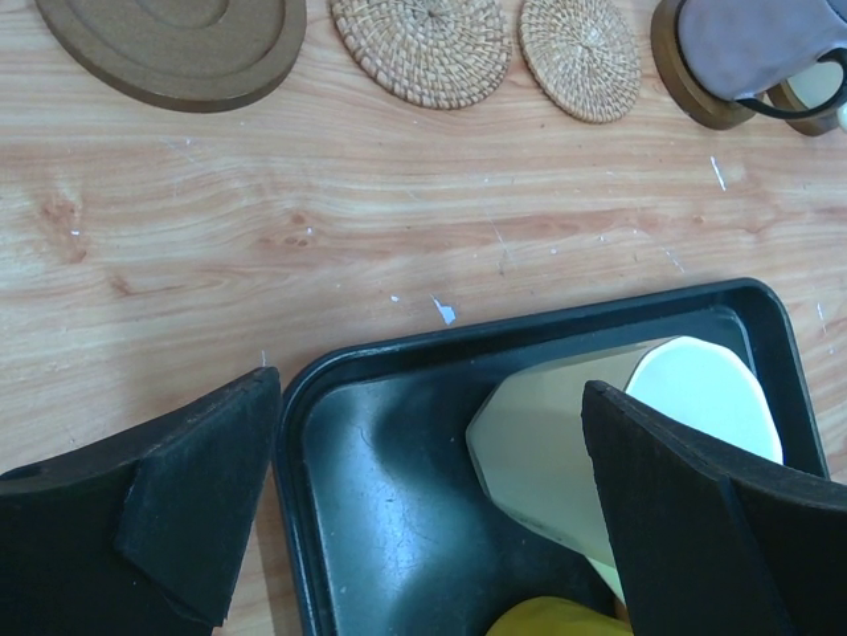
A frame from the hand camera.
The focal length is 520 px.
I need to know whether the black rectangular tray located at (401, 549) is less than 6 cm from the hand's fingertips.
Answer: No
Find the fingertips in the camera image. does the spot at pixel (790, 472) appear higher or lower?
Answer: Lower
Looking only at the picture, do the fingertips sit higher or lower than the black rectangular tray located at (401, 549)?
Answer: Higher
